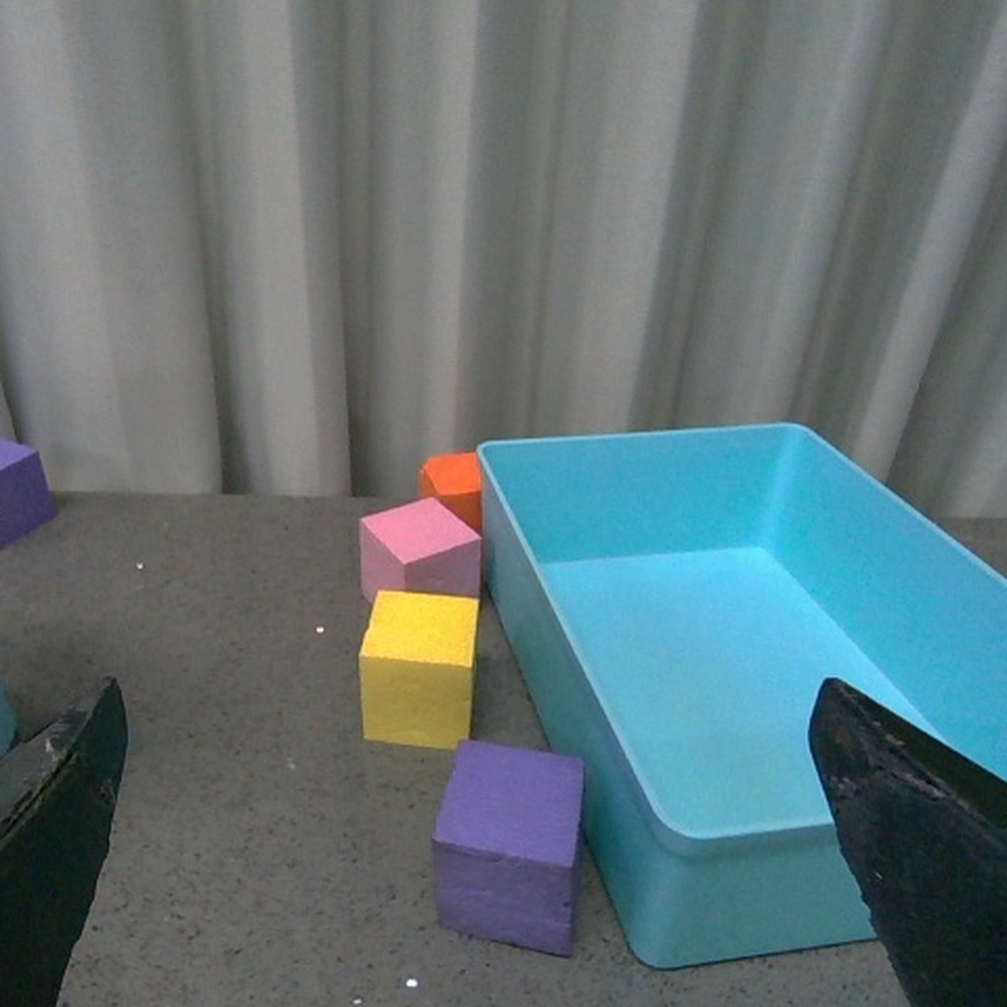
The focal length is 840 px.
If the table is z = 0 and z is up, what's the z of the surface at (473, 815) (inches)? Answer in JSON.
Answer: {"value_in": 2.3}
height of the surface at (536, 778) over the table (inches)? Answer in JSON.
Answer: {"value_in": 2.4}
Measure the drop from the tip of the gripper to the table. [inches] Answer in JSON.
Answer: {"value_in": 10.9}
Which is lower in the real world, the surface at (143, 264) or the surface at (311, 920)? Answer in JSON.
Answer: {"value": "surface at (311, 920)"}
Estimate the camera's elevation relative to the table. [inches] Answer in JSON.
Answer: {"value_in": 13.7}
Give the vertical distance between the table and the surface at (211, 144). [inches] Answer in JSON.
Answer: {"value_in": 10.8}
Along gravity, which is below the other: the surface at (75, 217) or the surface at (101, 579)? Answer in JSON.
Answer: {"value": "surface at (101, 579)"}
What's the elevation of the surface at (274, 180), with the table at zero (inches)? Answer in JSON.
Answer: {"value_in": 10.0}
